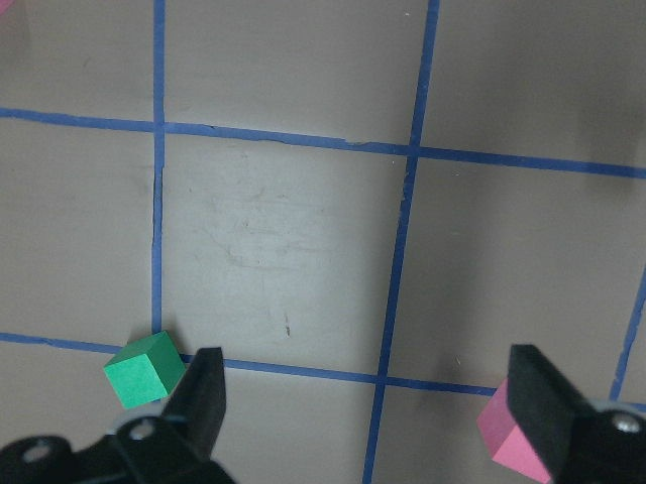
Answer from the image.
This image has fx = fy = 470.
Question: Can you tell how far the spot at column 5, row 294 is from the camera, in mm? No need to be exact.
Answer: 491

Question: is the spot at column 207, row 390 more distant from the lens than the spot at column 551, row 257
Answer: no

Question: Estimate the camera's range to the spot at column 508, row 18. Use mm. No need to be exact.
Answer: 406

